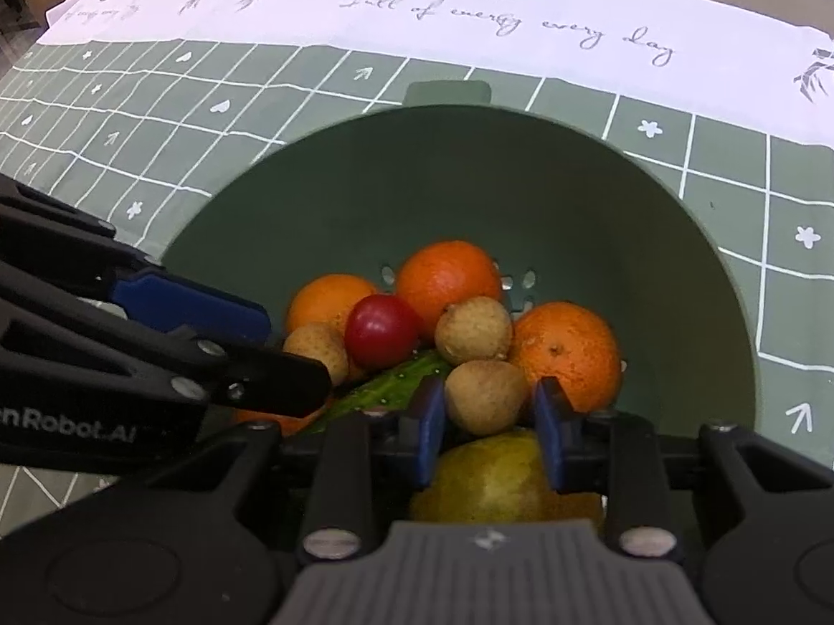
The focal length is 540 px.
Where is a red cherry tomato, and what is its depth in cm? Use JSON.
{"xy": [381, 336], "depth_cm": 17.9}
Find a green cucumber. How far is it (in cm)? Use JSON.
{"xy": [389, 391], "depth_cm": 16.9}
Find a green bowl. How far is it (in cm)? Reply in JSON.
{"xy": [572, 220], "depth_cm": 20.0}
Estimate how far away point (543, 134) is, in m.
0.186
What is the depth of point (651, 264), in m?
0.176
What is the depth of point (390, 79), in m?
0.332
